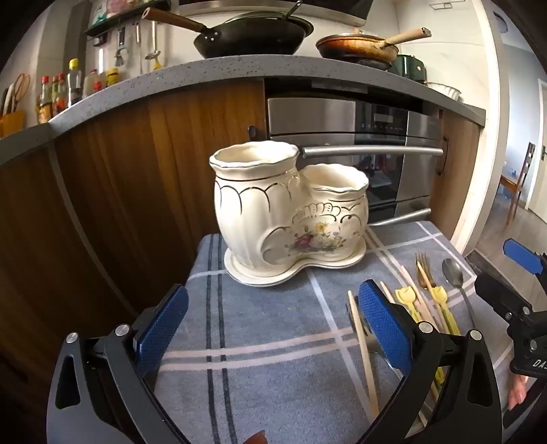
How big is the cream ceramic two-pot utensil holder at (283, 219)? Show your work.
Physical size ≈ 14.3 cm
Opposite edges: (285, 142), (300, 269)
Apparent size = sqrt((300 - 285)^2 + (269 - 142)^2) = 128 px
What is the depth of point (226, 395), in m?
0.138
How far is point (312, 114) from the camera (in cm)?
38.0
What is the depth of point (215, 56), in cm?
45.2
